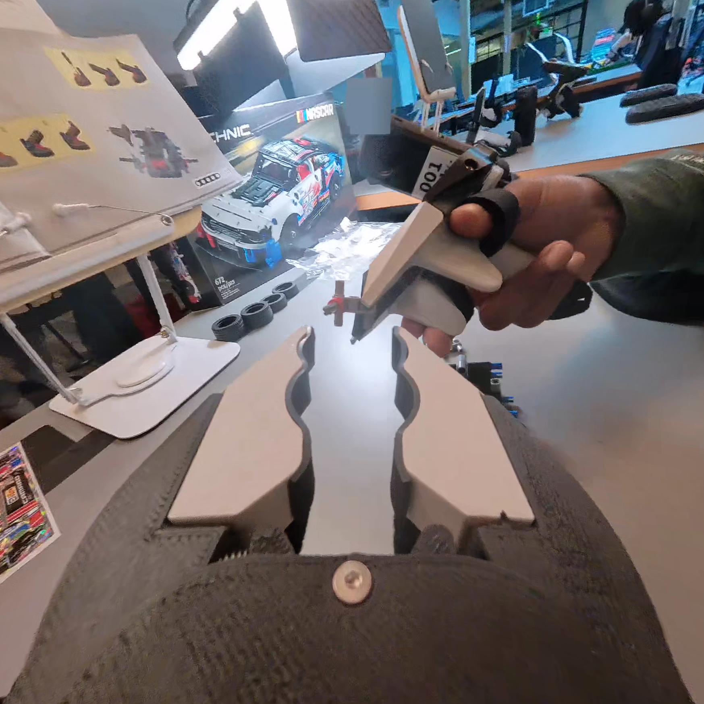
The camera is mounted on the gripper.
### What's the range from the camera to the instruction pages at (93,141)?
It's about 34.7 centimetres away.

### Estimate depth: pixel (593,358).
I'd estimate 26.8 centimetres.

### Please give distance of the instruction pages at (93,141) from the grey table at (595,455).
52.9 centimetres

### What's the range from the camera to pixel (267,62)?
The camera is 42.5 centimetres from pixel (267,62).

